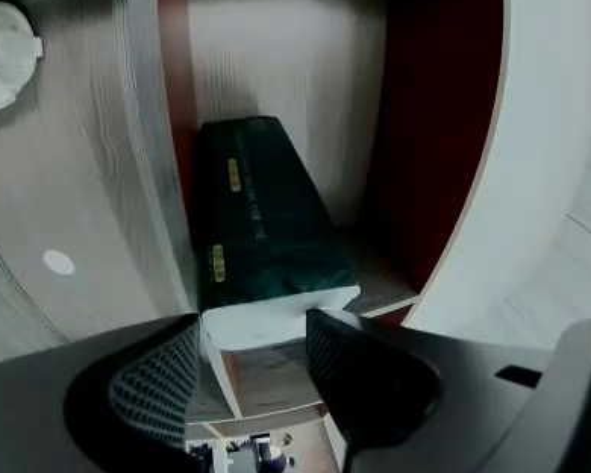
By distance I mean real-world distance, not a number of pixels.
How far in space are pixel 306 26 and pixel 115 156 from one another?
23.3 centimetres

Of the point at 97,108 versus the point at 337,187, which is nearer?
the point at 97,108

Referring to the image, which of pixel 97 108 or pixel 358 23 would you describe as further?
pixel 358 23

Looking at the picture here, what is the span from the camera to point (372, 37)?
0.631ft

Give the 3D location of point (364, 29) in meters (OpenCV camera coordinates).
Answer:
(0.084, -0.211, 0.185)

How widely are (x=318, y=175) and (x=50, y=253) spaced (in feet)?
1.249

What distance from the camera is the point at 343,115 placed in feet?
0.776

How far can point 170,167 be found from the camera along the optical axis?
0.089 m

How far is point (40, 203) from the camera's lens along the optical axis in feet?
0.544

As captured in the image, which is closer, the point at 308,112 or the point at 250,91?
the point at 250,91

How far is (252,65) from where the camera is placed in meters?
0.177

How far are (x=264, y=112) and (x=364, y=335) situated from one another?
0.213 metres

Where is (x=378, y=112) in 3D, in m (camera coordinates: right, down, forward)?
(0.102, -0.142, 0.247)

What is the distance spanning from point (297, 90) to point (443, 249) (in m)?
0.207

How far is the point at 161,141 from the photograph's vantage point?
81 millimetres

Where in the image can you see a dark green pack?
(265, 220)

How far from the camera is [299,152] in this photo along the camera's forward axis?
0.246m

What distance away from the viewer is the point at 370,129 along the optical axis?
0.257 metres
